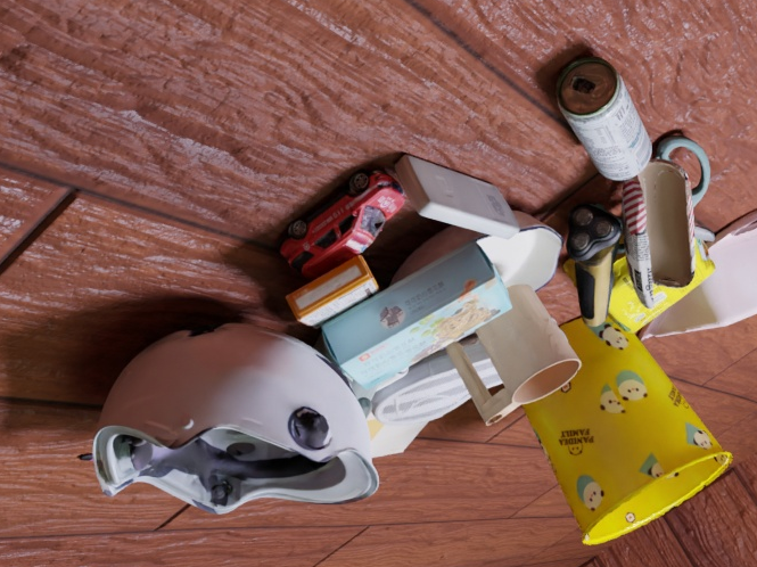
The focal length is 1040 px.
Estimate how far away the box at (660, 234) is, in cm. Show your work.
Opposite edges: (653, 159), (652, 307)
True span across the line of sight: about 15.5 cm
Apparent span = sqrt((653 - 652)^2 + (307 - 159)^2) = 148 px
Distance = focal length * true span / apparent span = 1040 * 15.5 / 148 = 108.9 cm
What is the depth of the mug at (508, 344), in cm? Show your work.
Opposite edges: (462, 381), (558, 325)
True span across the line of sight: about 12.0 cm
Apparent span = sqrt((558 - 462)^2 + (381 - 325)^2) = 111 px
Distance = focal length * true span / apparent span = 1040 * 12.0 / 111 = 112.4 cm
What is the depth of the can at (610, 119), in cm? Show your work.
Opposite edges: (574, 60), (633, 178)
True span across the line of sight: about 11.9 cm
Apparent span = sqrt((633 - 574)^2 + (178 - 60)^2) = 132 px
Distance = focal length * true span / apparent span = 1040 * 11.9 / 132 = 93.8 cm
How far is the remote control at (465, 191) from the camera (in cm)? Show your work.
Opposite edges: (395, 177), (517, 220)
True span across the line of sight: about 11.7 cm
Apparent span = sqrt((517 - 395)^2 + (220 - 177)^2) = 129 px
Distance = focal length * true span / apparent span = 1040 * 11.7 / 129 = 94.3 cm
